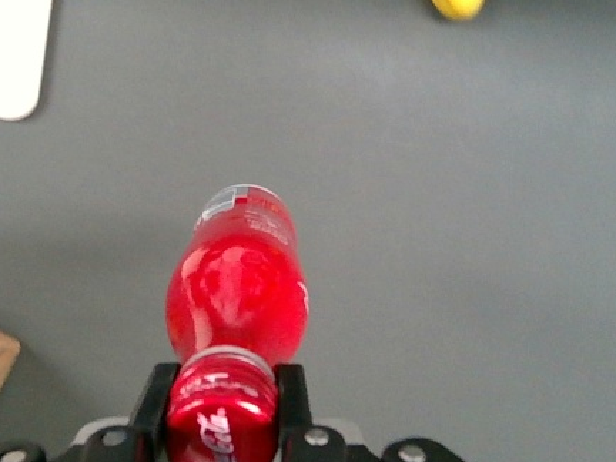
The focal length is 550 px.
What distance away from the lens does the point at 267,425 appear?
12.7 centimetres

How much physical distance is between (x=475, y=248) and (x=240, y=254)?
1.783ft

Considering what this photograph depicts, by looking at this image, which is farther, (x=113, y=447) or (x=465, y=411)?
(x=465, y=411)

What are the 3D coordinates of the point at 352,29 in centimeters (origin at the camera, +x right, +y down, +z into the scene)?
(4.9, -22.4, 60.5)

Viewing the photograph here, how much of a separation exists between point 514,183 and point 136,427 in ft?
2.037

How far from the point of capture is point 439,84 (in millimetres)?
628

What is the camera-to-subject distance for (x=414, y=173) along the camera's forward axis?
2.133 ft

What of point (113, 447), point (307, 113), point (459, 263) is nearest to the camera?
point (113, 447)

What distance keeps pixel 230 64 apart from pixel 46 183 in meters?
0.253

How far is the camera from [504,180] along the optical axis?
66.2 cm

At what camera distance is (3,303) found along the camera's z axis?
0.635m

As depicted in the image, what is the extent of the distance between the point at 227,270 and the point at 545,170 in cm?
57.8

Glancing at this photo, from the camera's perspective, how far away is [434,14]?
0.610 metres

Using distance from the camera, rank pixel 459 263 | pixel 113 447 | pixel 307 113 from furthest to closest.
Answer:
pixel 459 263 > pixel 307 113 > pixel 113 447

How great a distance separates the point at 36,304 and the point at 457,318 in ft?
1.680

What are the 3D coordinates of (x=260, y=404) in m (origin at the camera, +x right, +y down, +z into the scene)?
(-0.011, 0.039, 0.126)

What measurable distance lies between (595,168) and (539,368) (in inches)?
10.00

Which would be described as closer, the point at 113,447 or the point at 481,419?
the point at 113,447

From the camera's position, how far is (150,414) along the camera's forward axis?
12.5cm

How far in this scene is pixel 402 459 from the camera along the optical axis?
0.103 metres

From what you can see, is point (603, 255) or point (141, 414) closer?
point (141, 414)

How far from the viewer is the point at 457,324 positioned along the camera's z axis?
697 mm

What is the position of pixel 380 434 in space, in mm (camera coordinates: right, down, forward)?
(90, 258, 720)
